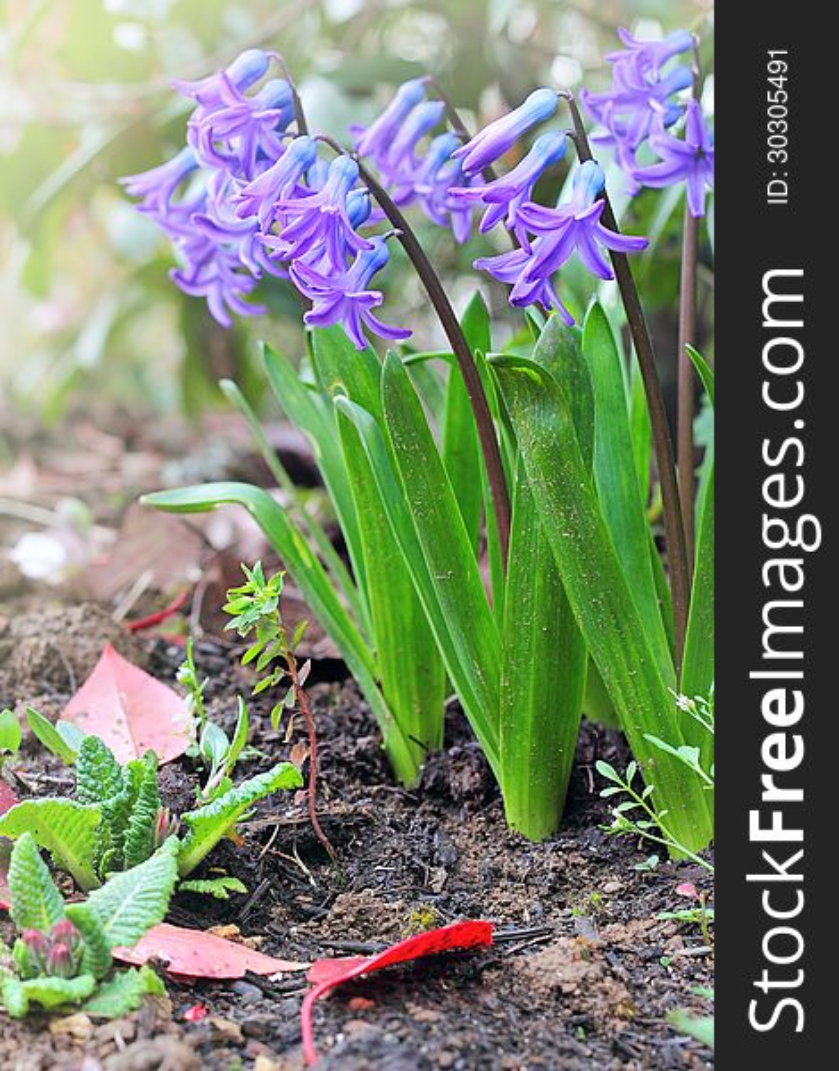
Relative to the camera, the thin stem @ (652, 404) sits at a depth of 60 centimeters.
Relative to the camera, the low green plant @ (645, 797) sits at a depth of 63 centimeters.
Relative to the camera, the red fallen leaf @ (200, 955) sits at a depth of 55 centimeters.
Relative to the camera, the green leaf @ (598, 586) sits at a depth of 59 centimeters.
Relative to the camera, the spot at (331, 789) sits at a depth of 66 centimeters.
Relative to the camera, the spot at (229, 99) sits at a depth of 62 centimeters.
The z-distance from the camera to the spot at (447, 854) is 63 centimeters.
